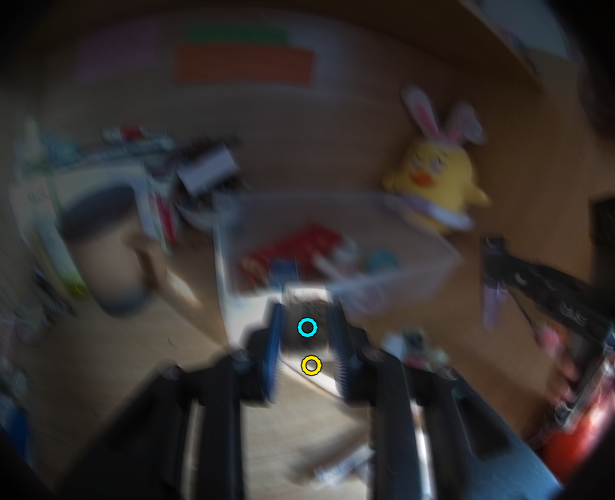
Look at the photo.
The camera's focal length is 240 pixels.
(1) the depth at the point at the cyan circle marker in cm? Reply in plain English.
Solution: The point at the cyan circle marker lies at roughly 10.8 centimetres from the camera.
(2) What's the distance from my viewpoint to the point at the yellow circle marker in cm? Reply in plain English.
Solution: The range from the camera to the point at the yellow circle marker is 19.7 centimetres.
